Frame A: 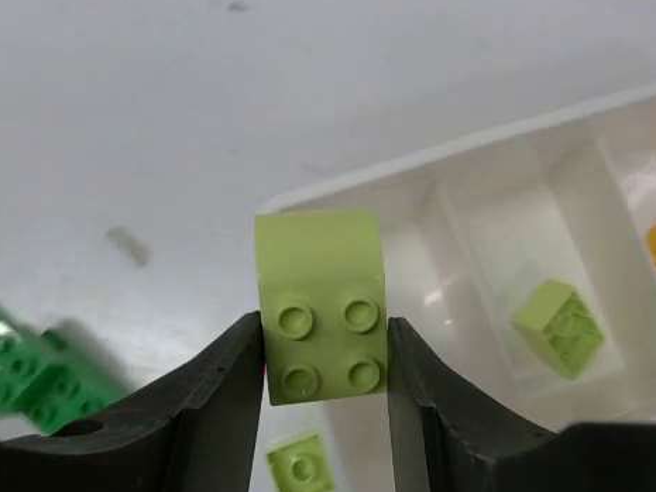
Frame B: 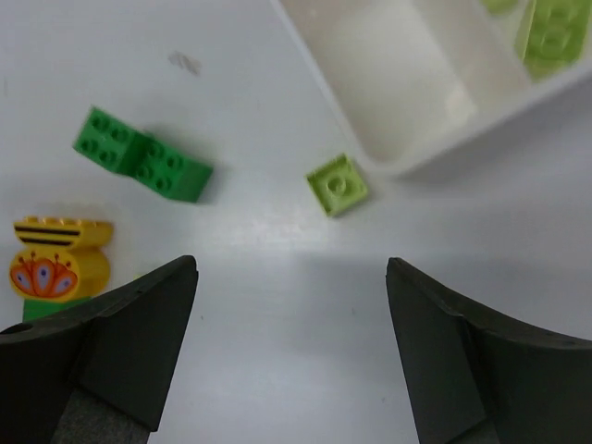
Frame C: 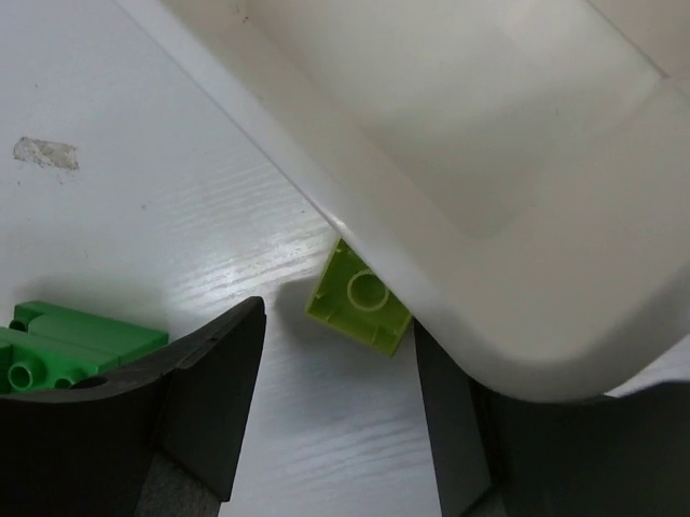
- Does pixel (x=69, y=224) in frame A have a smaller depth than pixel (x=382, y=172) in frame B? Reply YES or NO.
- NO
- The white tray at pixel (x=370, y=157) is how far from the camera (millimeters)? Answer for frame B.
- 252 millimeters
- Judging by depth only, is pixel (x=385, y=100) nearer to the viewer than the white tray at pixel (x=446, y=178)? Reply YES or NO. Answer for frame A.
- NO
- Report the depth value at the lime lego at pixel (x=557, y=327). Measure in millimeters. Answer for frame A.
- 290 millimeters
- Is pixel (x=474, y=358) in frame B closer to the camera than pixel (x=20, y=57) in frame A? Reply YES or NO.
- YES
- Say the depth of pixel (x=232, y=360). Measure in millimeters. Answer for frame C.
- 110 millimeters
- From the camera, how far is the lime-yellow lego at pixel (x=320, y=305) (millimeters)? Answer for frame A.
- 142 millimeters
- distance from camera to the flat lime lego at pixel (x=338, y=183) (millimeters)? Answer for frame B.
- 241 millimeters
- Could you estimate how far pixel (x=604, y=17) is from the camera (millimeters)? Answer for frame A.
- 364 millimeters
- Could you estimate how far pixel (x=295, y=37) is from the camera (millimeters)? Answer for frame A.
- 356 millimeters
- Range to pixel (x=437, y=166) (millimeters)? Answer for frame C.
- 141 millimeters
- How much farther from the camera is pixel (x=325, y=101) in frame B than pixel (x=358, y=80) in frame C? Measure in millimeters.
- 118 millimeters
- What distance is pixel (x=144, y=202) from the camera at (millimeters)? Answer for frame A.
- 330 millimeters
